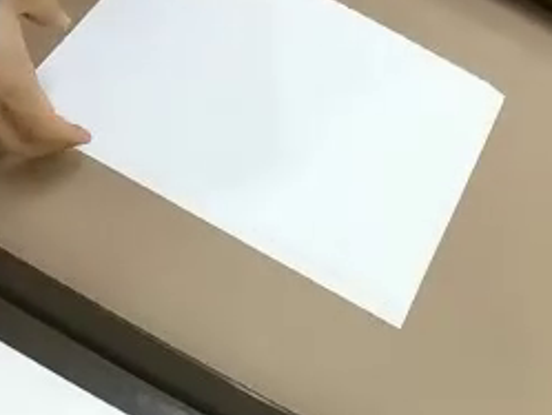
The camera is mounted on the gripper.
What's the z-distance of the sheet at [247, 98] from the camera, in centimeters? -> about 55.0 cm
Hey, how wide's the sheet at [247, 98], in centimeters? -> about 29.5 cm
